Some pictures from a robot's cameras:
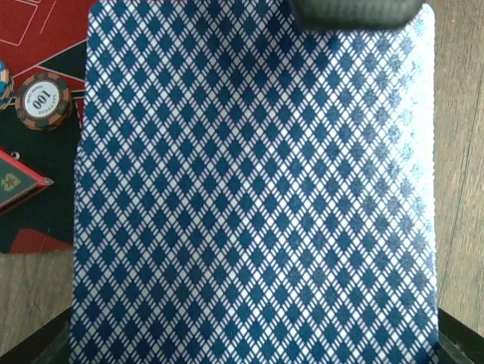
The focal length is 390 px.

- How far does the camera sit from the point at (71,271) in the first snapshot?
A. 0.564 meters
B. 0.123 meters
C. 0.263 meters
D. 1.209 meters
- C.
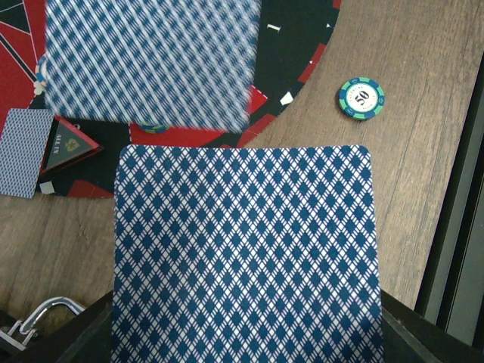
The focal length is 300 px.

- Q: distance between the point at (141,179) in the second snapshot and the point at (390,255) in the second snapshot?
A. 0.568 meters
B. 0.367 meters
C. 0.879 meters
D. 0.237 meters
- D.
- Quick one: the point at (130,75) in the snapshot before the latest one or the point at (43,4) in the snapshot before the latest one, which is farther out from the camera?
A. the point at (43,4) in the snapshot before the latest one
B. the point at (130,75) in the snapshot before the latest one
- A.
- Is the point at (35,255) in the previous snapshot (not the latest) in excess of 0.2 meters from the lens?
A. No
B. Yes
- B.
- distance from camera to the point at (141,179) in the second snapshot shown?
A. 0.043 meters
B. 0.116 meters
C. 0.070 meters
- C.
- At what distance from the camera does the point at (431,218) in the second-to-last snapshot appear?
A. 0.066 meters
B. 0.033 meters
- A.
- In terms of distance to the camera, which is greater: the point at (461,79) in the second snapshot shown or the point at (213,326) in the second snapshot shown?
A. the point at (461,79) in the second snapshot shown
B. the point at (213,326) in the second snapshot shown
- A.
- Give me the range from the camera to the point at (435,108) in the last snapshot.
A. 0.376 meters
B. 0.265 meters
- B.
